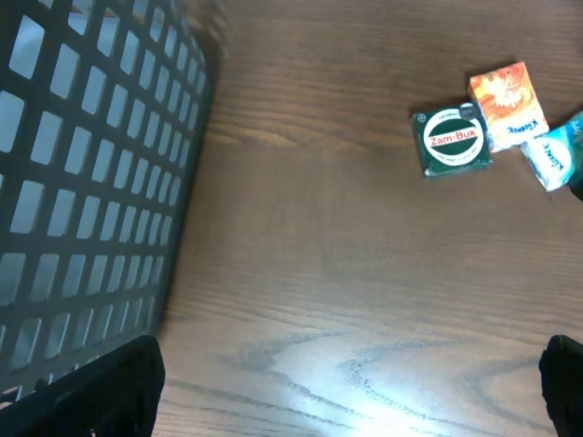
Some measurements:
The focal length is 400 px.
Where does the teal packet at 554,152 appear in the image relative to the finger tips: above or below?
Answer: The teal packet at 554,152 appears above the finger tips in the image.
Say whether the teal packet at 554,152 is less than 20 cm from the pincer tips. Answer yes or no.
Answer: No.
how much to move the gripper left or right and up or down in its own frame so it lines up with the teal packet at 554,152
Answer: To line the gripper up with the teal packet at 554,152 in its own frame, it should move 18.7 cm to the right and 3.0 cm down.
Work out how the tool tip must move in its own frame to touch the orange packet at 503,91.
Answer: That's 14.6 cm to the right, 1.7 cm up and 31.6 cm forward.
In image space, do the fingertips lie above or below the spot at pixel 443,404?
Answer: In the photo, the fingertips are above the spot at pixel 443,404.
